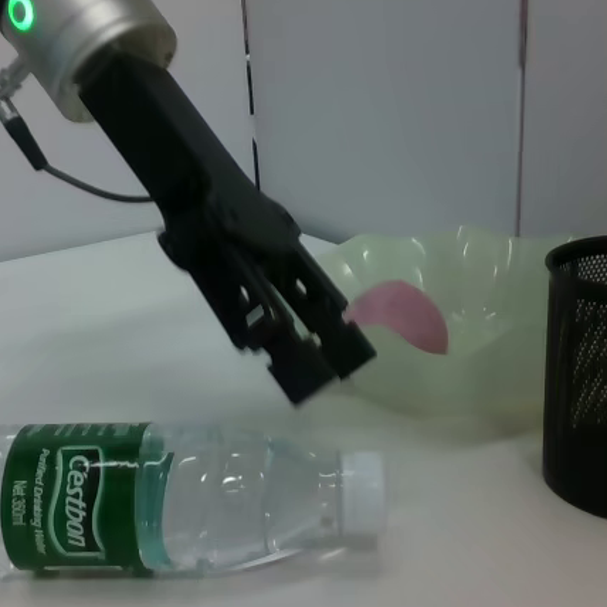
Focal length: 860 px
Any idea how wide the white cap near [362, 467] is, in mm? 17
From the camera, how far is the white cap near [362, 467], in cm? 34.6
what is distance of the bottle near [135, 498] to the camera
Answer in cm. 32.9
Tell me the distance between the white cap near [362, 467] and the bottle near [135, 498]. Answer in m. 0.091
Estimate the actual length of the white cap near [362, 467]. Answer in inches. 1.3
